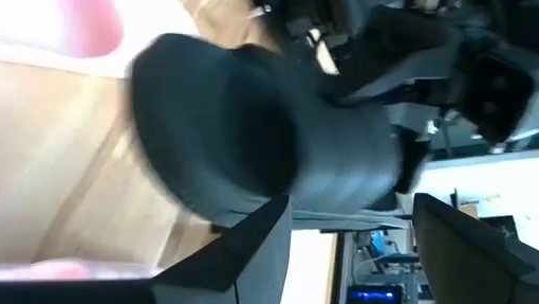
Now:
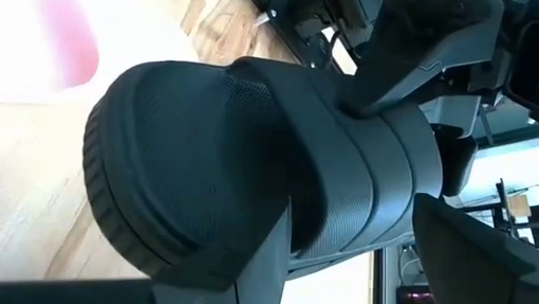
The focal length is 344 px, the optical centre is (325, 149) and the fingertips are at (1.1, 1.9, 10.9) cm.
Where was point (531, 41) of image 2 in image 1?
[480, 69]
